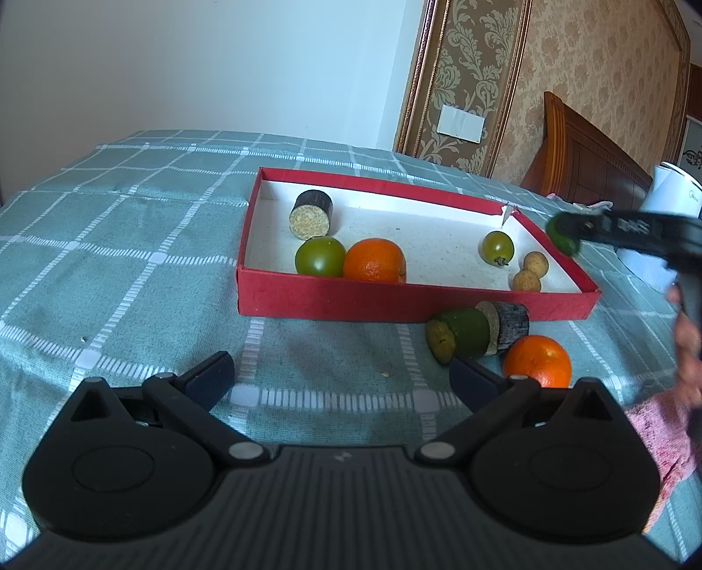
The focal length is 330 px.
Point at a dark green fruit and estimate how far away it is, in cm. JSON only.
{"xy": [320, 256], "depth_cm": 20.0}
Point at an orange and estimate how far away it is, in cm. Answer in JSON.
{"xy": [537, 357], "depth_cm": 15.5}
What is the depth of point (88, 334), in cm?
14.4
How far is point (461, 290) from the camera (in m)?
0.192
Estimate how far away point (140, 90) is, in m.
0.627
